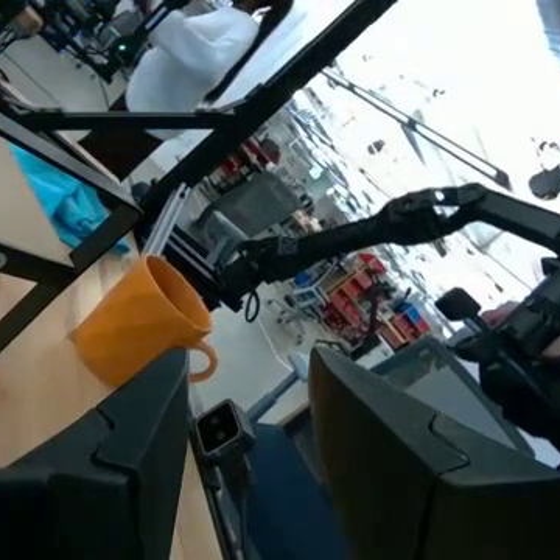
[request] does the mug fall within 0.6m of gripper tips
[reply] Yes
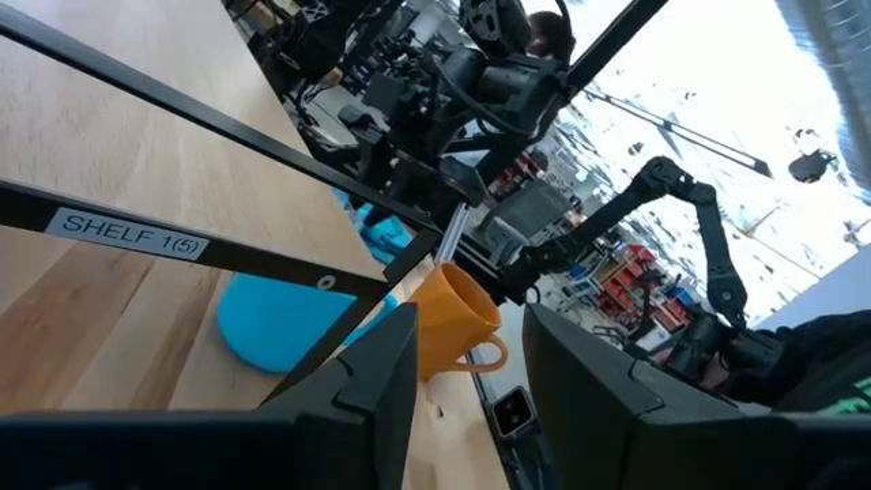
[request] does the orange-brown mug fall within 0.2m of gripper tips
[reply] No
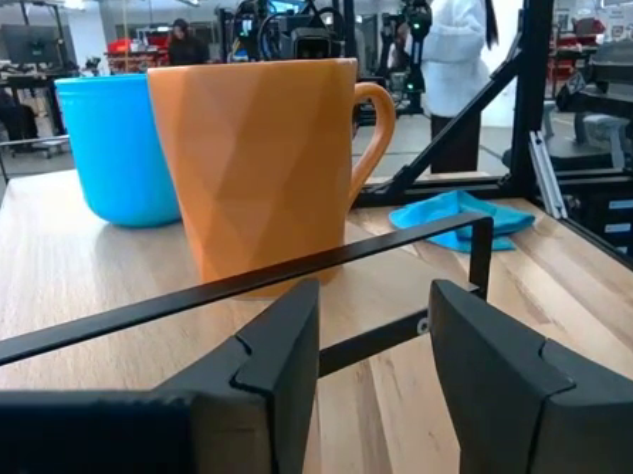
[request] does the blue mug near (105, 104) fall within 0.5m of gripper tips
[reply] Yes
